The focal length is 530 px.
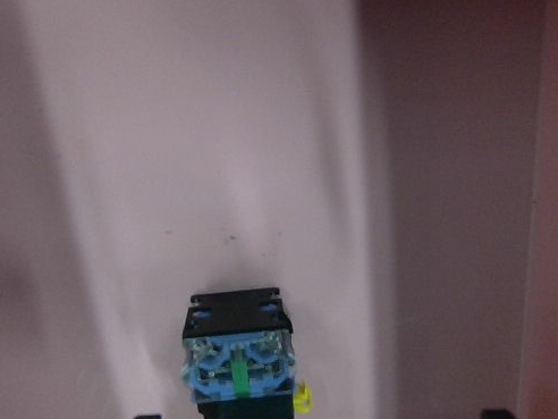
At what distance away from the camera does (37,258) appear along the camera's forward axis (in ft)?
0.578

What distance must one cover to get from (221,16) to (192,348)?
0.332ft

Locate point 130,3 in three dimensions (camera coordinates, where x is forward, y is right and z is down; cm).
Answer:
(15.6, -4.3, -6.0)

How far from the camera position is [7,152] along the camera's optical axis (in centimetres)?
16.5

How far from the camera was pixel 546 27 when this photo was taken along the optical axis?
170mm

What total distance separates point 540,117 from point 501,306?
0.071 metres

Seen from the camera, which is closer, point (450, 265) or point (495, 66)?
point (495, 66)

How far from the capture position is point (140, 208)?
0.574 ft

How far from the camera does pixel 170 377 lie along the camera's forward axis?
0.196m

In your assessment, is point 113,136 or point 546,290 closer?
point 113,136

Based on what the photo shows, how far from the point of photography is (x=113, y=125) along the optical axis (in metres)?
0.166

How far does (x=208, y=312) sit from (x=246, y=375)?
0.082ft

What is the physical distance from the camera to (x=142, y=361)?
0.192 metres

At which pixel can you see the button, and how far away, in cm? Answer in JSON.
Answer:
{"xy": [241, 403], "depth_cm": 16.7}

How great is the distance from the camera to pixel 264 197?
0.584 feet

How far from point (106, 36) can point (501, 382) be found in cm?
19.4

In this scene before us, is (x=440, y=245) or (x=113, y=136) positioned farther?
(x=440, y=245)

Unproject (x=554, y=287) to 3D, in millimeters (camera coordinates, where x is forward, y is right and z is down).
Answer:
(187, 98, 28)
